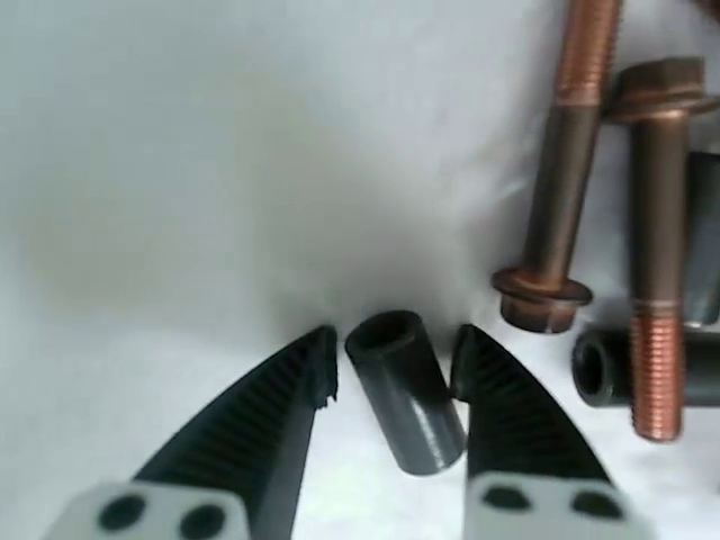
the dark sleeve length = 42 millimetres
estimated width of the dark sleeve = 19 millimetres
3D dist the dark sleeve near (407, 394) to the nearby bolts near (556, 168) = 61 millimetres
the dark sleeve distance from viewpoint = 122 millimetres
